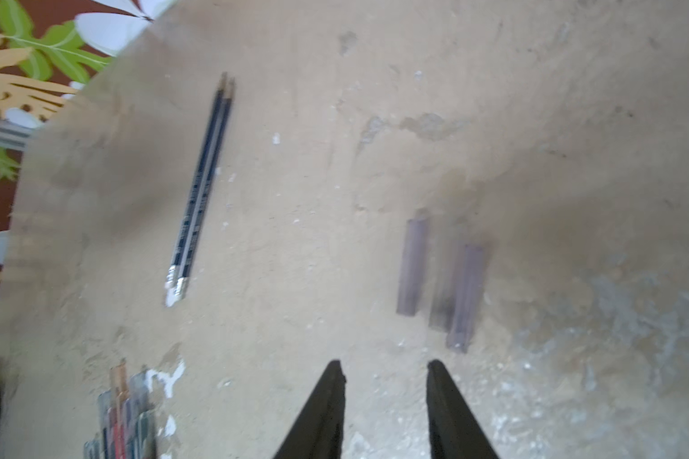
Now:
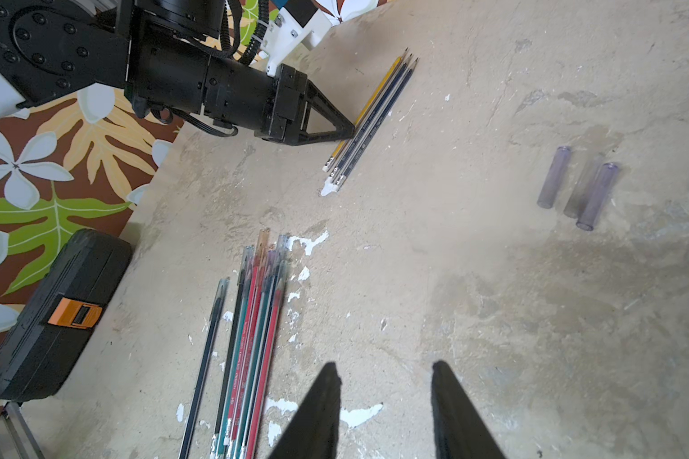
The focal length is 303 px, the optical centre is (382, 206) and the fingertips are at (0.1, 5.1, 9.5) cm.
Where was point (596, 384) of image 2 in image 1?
out of view
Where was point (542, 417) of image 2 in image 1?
out of view
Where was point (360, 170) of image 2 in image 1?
[200, 264]
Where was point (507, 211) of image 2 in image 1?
[368, 320]
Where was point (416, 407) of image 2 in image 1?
out of view
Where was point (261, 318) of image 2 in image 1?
out of view
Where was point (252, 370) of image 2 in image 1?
out of view
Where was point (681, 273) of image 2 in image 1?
[581, 412]
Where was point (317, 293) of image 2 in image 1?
[188, 455]
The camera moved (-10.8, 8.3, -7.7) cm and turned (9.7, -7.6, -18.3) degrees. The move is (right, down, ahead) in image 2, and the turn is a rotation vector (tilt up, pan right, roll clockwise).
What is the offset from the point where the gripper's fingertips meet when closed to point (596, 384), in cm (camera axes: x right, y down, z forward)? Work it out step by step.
Match in image 1: out of view, so can't triangulate
Depth by eye ≈ 17.0 cm
Right of the camera ≈ 12.0 cm
Down from the camera ≈ 9.3 cm
From the fingertips = (right, down, depth) - fingertips = (12.0, 9.3, 17.0) - (0.1, 5.1, 9.5) = (11.9, 4.2, 7.5) cm
Between the fingers? no
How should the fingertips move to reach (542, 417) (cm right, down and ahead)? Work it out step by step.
Match in image 1: out of view, so can't triangulate
Depth by eye ≈ 17.6 cm
Right of the camera ≈ 9.3 cm
Down from the camera ≈ 11.4 cm
From the fingertips = (right, down, depth) - fingertips = (9.3, 11.4, 17.6) - (0.1, 5.1, 9.5) = (9.2, 6.3, 8.1) cm
Between the fingers? no
